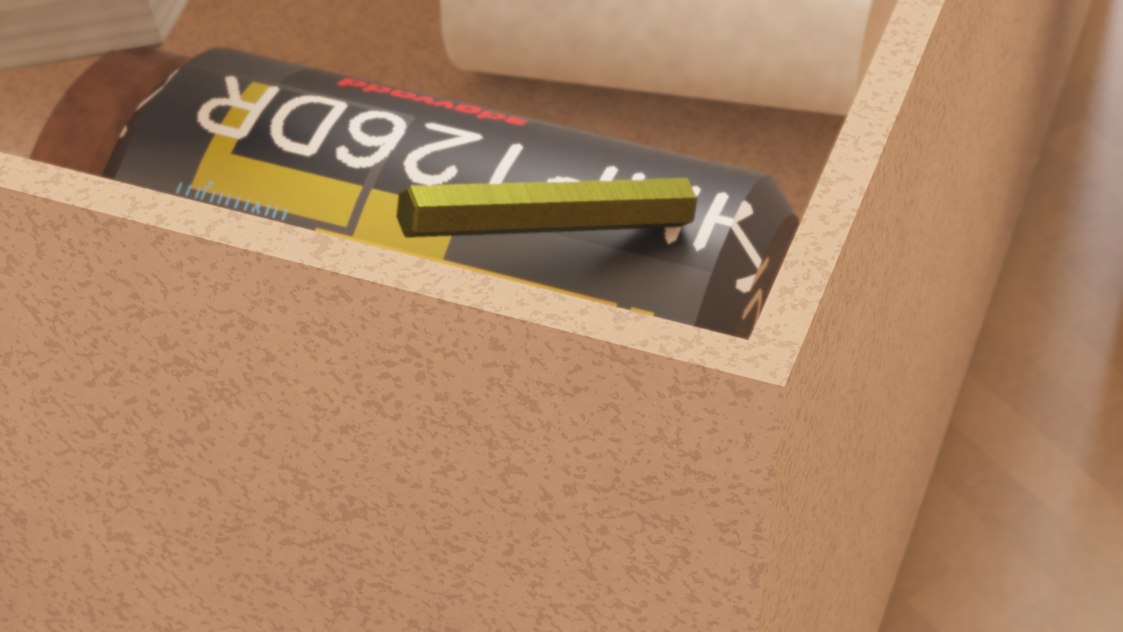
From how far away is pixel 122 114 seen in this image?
0.454m

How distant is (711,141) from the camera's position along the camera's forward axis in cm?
57.4

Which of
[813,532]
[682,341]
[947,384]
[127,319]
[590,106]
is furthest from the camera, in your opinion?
[590,106]

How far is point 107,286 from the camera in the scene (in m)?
0.304

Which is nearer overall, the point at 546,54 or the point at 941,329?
the point at 941,329

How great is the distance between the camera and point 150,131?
44.6 cm

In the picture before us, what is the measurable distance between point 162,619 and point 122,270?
0.066 metres

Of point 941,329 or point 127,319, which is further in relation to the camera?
point 941,329

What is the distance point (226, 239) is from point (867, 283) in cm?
8.6

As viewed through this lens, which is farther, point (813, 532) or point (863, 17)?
point (863, 17)

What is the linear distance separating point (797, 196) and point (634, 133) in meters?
0.043

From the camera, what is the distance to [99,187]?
0.299 metres

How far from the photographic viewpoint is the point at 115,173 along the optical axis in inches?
17.48

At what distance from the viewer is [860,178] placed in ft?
0.993

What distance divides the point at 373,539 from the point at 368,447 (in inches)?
0.67

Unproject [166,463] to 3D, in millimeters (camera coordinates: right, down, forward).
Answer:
(-52, 19, 323)

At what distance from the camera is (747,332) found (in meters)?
0.435

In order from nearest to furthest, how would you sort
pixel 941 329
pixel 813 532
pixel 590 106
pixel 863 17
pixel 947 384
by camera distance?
pixel 813 532
pixel 941 329
pixel 947 384
pixel 863 17
pixel 590 106

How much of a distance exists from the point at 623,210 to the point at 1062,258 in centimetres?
17.1

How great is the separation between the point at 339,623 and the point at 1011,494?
206 millimetres

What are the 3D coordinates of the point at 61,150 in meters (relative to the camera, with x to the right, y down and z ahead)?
(-0.091, -0.030, 0.450)

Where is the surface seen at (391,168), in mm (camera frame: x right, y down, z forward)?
(-30, -26, 438)

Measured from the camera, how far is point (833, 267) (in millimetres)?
290
